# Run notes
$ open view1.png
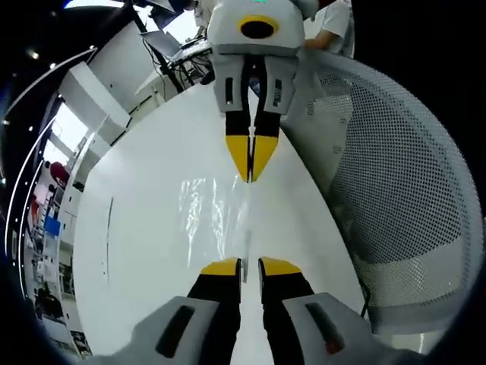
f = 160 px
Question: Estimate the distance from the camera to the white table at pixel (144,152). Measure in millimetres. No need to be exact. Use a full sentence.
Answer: The white table at pixel (144,152) lies at roughly 463 mm from the camera.

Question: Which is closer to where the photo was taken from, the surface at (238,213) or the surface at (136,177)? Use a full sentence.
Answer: Checking the surface at (238,213) against the surface at (136,177), the one with less depth is the surface at (238,213).

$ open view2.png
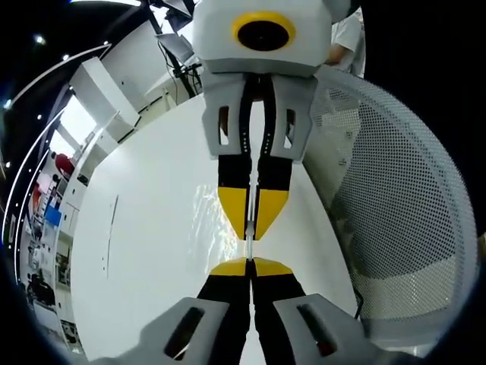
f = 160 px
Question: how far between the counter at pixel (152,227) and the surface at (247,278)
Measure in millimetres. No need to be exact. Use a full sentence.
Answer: In the real scene, the counter at pixel (152,227) and the surface at (247,278) are separated by 324 mm, point to point.

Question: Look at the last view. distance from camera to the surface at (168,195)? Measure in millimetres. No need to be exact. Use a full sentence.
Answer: Measured from the camera, the surface at (168,195) is 349 mm away.

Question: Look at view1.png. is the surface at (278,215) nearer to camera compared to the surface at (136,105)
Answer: Yes

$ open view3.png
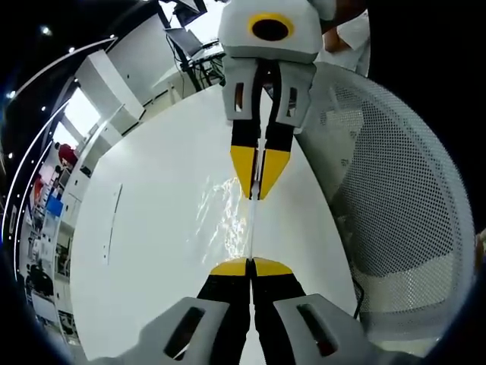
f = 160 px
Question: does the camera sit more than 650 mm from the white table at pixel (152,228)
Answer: No

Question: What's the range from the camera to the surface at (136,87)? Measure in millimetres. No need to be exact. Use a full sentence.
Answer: From the look of it, the surface at (136,87) is 3077 mm from the camera.

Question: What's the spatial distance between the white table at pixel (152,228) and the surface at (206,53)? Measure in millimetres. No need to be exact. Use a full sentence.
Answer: In the real scene, the white table at pixel (152,228) and the surface at (206,53) are separated by 835 mm, point to point.

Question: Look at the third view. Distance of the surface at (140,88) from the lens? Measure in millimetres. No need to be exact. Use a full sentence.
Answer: The scene depth at the surface at (140,88) is 3179 mm.

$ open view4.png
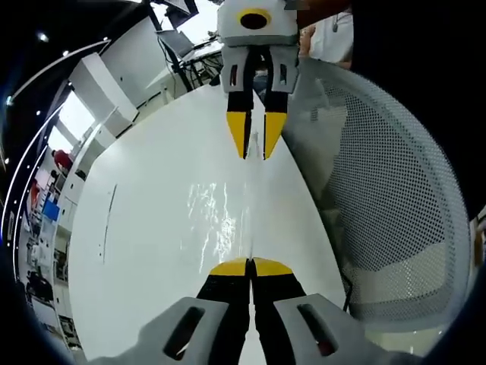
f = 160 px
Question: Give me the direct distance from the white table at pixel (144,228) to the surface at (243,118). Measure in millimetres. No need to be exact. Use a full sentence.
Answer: A straight line from the white table at pixel (144,228) to the surface at (243,118) would be 331 mm long.

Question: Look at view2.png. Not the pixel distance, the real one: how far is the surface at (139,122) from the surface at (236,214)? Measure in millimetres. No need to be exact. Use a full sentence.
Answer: A straight line from the surface at (139,122) to the surface at (236,214) would be 4145 mm long.

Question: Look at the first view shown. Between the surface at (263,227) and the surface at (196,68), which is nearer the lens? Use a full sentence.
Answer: Measured from the camera, the closer of the surface at (196,68) and the surface at (263,227) is the surface at (263,227).

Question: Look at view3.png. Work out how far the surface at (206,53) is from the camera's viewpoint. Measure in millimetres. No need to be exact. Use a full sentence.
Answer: The surface at (206,53) sits 621 mm from the camera.

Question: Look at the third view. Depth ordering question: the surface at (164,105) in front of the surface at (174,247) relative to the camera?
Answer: No

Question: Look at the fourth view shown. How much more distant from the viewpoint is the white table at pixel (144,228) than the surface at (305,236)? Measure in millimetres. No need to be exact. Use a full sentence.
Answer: Along the viewing axis, the white table at pixel (144,228) lies beyond the surface at (305,236) by 93 mm.

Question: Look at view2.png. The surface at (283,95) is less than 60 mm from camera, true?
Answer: No

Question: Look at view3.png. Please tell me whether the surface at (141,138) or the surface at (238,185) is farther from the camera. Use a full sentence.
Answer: For the surface at (141,138) versus the surface at (238,185), the deeper object is the surface at (141,138).

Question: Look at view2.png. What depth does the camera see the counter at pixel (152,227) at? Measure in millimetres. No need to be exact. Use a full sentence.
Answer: The depth of the counter at pixel (152,227) is 313 mm.

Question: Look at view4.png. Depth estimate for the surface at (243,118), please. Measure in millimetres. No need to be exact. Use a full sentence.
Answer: The scene depth at the surface at (243,118) is 148 mm.

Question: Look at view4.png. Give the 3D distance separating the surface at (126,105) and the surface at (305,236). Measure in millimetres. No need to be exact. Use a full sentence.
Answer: The vector from the surface at (126,105) to the surface at (305,236) has a length of 4331 mm.

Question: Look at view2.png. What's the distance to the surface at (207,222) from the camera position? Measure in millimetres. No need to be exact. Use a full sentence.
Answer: The distance between the lens and the surface at (207,222) is 280 mm.

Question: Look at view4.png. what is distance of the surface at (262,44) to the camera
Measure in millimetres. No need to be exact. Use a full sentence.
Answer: The surface at (262,44) has a depth from the camera of 121 mm.

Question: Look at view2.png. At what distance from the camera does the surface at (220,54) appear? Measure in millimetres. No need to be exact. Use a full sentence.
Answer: The depth of the surface at (220,54) is 62 mm.

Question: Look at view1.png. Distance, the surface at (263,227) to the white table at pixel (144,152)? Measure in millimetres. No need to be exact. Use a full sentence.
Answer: Between the surface at (263,227) and the white table at pixel (144,152), the distance is 471 mm.

